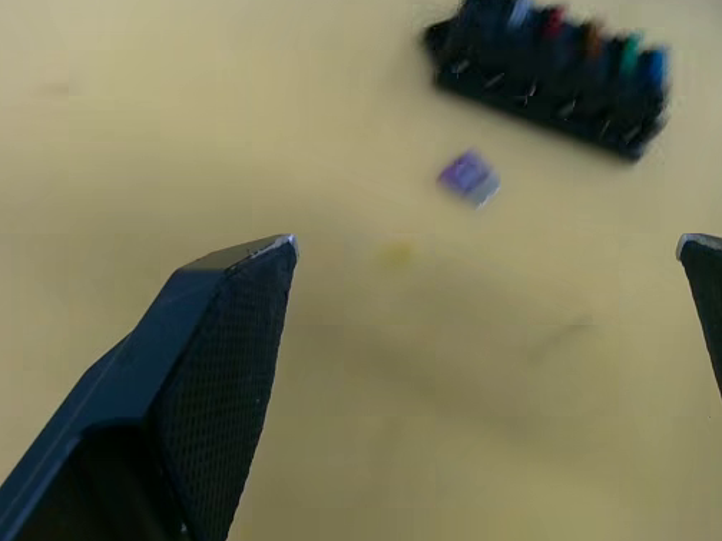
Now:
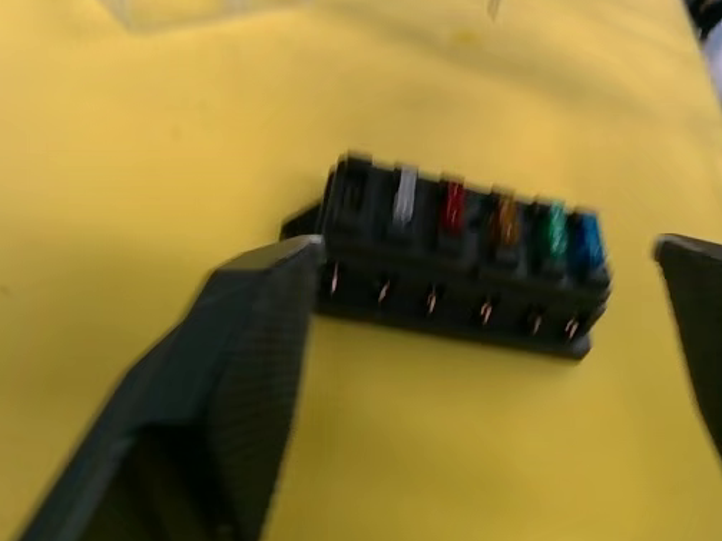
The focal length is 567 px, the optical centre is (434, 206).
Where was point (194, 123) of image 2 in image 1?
out of view
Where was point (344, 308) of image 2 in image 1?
[464, 91]
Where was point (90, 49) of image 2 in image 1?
out of view
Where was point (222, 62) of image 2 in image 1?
out of view
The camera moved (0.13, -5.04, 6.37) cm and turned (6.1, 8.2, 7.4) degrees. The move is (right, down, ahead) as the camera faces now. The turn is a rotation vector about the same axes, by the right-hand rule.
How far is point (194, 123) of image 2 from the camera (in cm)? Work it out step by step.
In image 1: out of view, so can't triangulate
Depth by eye ≈ 20.5 cm
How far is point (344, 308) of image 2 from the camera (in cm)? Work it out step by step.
In image 1: (464, 91)
Lens distortion: small
With the camera's turn undone = (464, 91) rotated by (-6.1, -8.2, -7.4) degrees = (372, 155)
Shift in y = 155 - 308 = -153 px
Pixels from centre = 155 - 206 = -51 px
Depth = (focal length · move down - pixels from centre · move ahead) / shift = (567 · (-5.04) - (-51) · 6.37) / (-153) = (-2857.68 - (-324.87)) / (-153) = -2532.81 / (-153) = 16.6 cm
